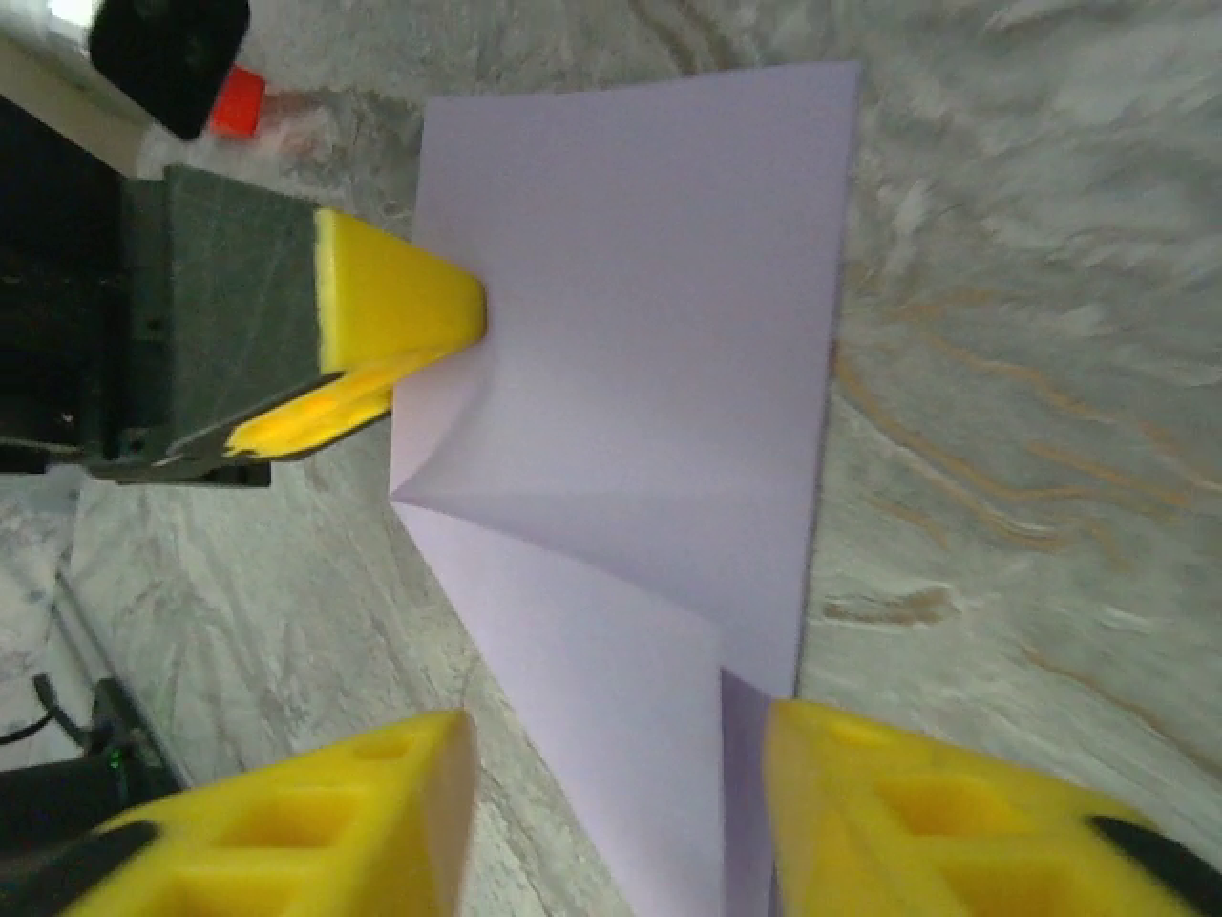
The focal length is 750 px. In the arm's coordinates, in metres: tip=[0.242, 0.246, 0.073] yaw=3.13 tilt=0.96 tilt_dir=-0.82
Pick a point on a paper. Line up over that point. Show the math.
Paper: at (604, 469)
Going straight down, the gripper lands at: (851, 695)
Gap right in the picture ≈ -0.054 m
Gap up in the picture ≈ 0.048 m
Picture right, in the arm's axes = (cos(yaw), sin(yaw)) = (cos(3.13), sin(3.13)) = (-1.000, 0.012)
Picture up, in the arm's axes = (-sin(yaw), cos(yaw)) = (-0.012, -1.000)
Move = gap right · picture right + gap up · picture up = -0.054 · (-1.000, 0.012) + 0.048 · (-0.012, -1.000) = (0.053, -0.049) m
Goal = tip + move = (0.242, 0.246) + (0.053, -0.049) = (0.295, 0.197) m
Length of the move = √(0.053² + (-0.049)²) = 0.072 m
Lined up already (within 0.02 m)? 0.072 ≥ 0.02, so no
